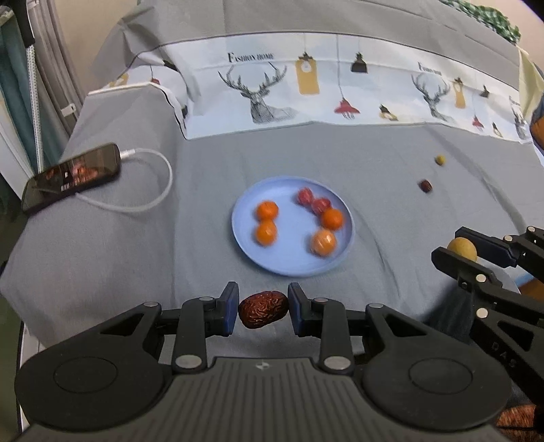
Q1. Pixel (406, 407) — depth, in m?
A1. Pixel (406, 407) sits 0.039m from the camera.

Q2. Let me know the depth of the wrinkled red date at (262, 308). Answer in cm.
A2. The wrinkled red date at (262, 308) lies at roughly 12.9cm from the camera.

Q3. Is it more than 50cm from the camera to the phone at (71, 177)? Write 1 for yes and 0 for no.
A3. 0

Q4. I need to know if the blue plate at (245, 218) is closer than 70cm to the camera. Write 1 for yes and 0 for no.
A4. 1

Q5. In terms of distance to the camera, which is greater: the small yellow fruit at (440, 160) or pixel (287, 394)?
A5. In this photo, of the small yellow fruit at (440, 160) and pixel (287, 394), the more distant one is the small yellow fruit at (440, 160).

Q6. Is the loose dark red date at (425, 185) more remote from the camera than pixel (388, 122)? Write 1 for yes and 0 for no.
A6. 0

